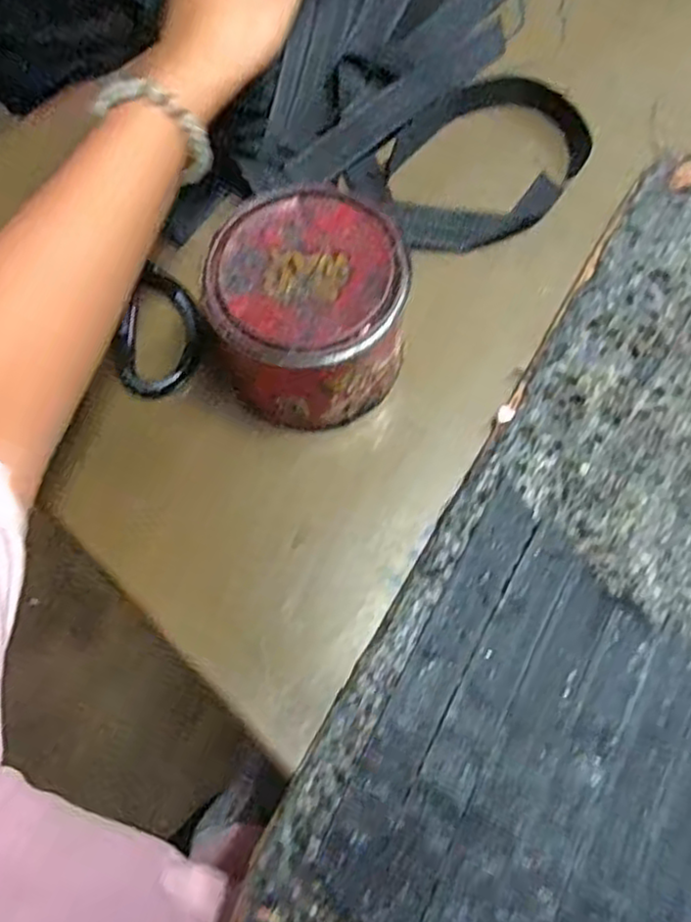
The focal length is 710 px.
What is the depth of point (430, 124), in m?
0.458
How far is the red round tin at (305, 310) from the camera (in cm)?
38.7
